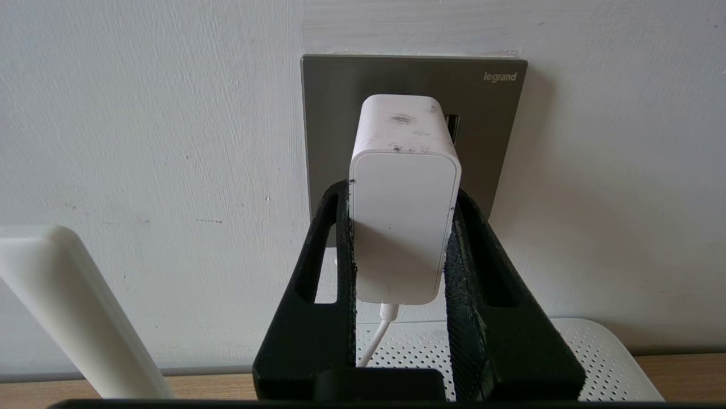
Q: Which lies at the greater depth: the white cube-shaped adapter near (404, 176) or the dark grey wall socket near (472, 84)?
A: The dark grey wall socket, by depth.
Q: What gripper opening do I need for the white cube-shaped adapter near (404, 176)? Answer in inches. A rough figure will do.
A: About 1 inch, judging by the image.
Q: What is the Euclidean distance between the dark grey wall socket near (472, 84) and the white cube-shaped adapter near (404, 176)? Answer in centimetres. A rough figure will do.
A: Best guess: 7 centimetres.
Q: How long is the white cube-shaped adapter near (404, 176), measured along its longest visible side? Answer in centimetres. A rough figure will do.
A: About 7 centimetres.
